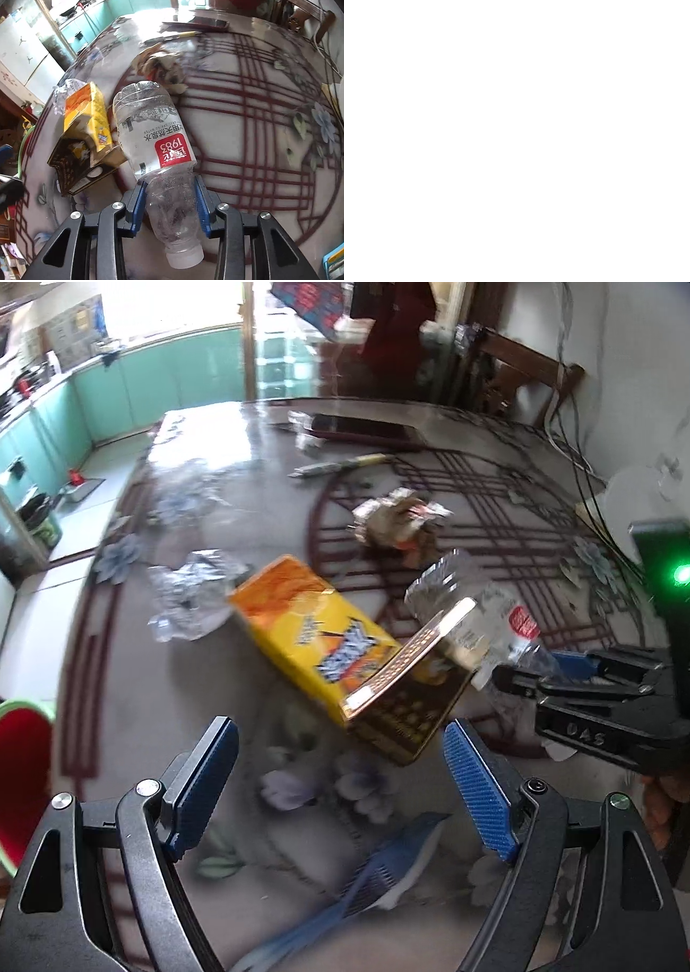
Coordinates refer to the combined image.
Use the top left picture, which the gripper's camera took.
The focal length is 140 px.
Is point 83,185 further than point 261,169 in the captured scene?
No

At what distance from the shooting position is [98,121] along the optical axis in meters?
0.156

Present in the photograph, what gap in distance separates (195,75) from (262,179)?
0.173 m

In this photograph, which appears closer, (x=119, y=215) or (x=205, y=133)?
(x=119, y=215)

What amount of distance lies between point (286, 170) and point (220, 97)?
0.425 feet

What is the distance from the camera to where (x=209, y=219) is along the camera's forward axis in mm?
71

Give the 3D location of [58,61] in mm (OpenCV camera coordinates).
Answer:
(-1472, -1037, 1227)

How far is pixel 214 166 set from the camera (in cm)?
15.0

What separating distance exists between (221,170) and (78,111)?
193 millimetres

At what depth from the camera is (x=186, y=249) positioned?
3.51 inches

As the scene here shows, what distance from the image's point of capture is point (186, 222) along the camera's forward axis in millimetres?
95

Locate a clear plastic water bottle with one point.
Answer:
(154, 133)

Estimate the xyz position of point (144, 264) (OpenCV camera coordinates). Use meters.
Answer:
(-0.030, 0.140, 0.115)

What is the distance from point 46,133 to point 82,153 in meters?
0.207

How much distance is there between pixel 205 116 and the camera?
0.572ft

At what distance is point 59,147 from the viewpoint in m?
0.101

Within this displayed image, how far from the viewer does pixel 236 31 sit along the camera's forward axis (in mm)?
258

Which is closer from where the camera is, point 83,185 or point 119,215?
point 119,215
